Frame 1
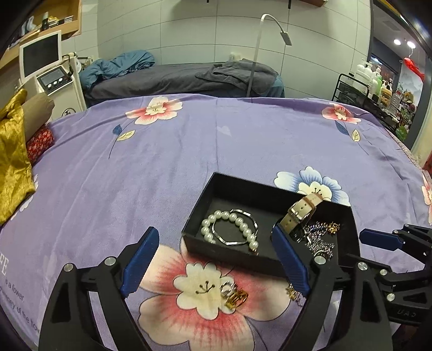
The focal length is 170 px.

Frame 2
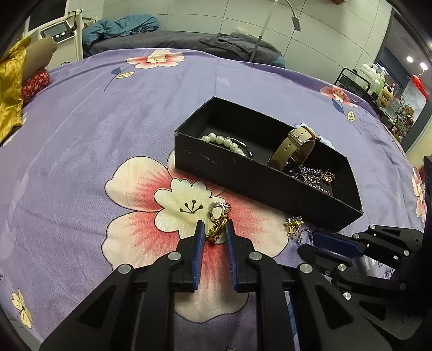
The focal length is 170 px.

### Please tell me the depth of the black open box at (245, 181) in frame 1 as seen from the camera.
Seen from the camera, the black open box at (245, 181) in frame 1 lies at a depth of 19.9 cm.

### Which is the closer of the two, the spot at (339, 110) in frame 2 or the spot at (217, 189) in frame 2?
Between the spot at (217, 189) in frame 2 and the spot at (339, 110) in frame 2, the nearer to the camera turns out to be the spot at (217, 189) in frame 2.

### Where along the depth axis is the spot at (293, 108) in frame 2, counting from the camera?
The spot at (293, 108) in frame 2 sits 30.2 cm from the camera.

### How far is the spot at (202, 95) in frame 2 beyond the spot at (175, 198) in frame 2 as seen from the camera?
The depth of the spot at (202, 95) in frame 2 minus the depth of the spot at (175, 198) in frame 2 comes out to 12.2 cm.

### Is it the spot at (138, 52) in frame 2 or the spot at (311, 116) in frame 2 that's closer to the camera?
From the camera's viewpoint, the closer of the spot at (138, 52) in frame 2 and the spot at (311, 116) in frame 2 is the spot at (311, 116) in frame 2.

